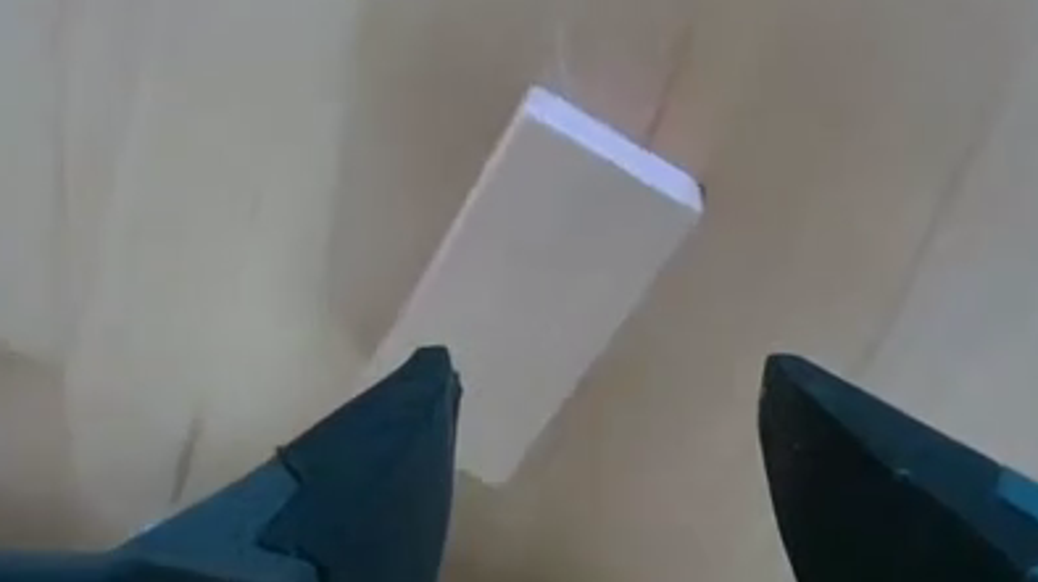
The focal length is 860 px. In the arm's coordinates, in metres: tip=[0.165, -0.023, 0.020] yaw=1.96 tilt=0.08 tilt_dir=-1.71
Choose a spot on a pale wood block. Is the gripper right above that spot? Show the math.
Pale wood block: at (551, 283)
Spot straight below the gripper: (609, 314)
Gap right in the image ≈ -0.009 m
Gap up in the image ≈ 0.005 m
Image right, in the arm's axes = (cos(yaw), sin(yaw)) = (cos(1.96), sin(1.96)) = (-0.379, 0.925)
Image up, in the arm's axes = (-sin(yaw), cos(yaw)) = (-0.925, -0.379)
Move = gap right × image right + gap up × image up = -0.009 × (-0.379, 0.925) + 0.005 × (-0.925, -0.379) = (-0.001, -0.010) m
Target = tip + move = (0.165, -0.023) + (-0.001, -0.010) = (0.164, -0.033) m
Length of the move = √((-0.001)² + (-0.010)²) = 0.010 m
Lined up (within 0.02 m)? 0.010 < 0.02, so yes
